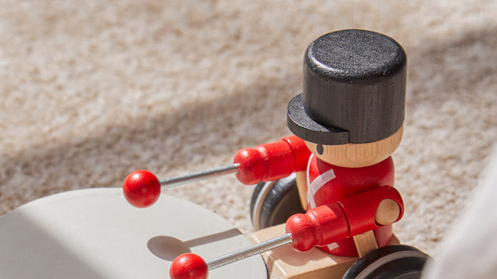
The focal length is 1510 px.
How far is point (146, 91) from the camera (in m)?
0.836
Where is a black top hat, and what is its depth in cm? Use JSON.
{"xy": [350, 89], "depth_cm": 61.3}
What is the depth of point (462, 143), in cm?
80.0
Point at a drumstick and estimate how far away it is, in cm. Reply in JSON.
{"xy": [302, 232], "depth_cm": 63.4}
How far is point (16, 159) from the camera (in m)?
0.780
